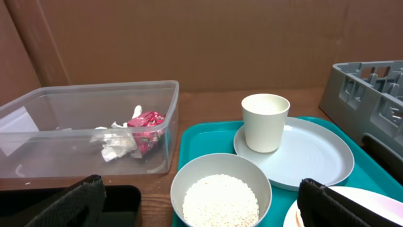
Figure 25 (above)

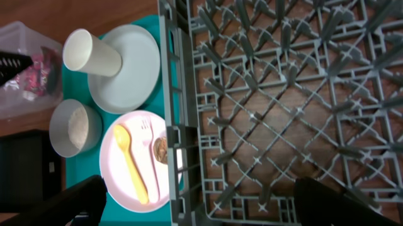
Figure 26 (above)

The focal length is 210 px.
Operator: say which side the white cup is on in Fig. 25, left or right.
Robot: right
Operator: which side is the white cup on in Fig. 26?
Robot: left
